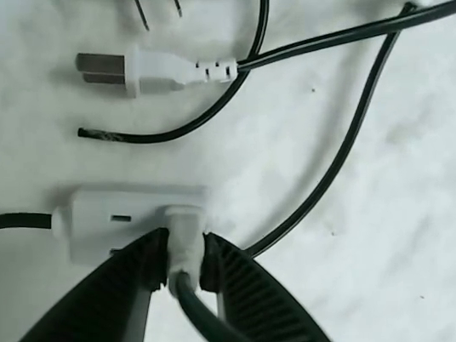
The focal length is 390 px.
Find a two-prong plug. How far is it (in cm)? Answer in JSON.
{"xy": [180, 238], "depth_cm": 12.8}
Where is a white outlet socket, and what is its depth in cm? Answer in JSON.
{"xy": [123, 222], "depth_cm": 14.3}
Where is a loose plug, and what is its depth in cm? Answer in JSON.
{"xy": [140, 70], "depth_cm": 12.5}
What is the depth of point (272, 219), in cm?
15.2
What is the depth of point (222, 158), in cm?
14.8
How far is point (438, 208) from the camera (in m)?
0.153
